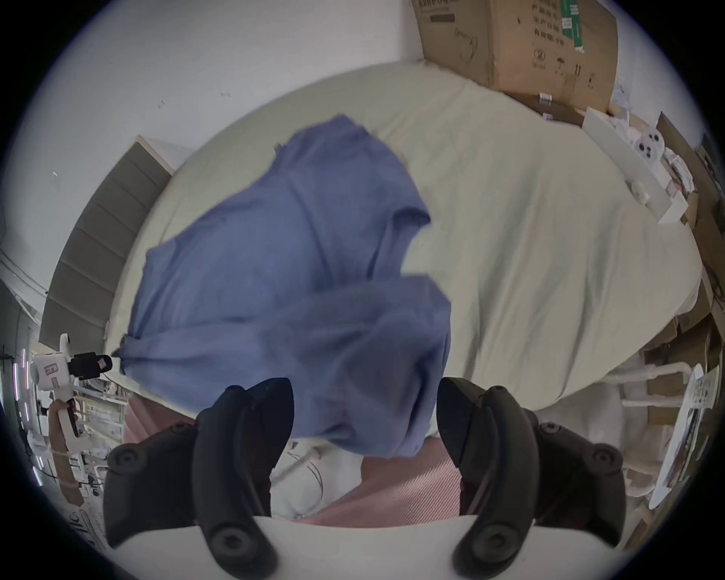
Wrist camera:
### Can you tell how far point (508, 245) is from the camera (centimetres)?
About 17.5 centimetres.

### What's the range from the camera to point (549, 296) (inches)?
That's 5.8 inches.

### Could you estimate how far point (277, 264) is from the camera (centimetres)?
24.5 centimetres, roughly.

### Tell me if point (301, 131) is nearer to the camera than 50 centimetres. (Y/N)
Y

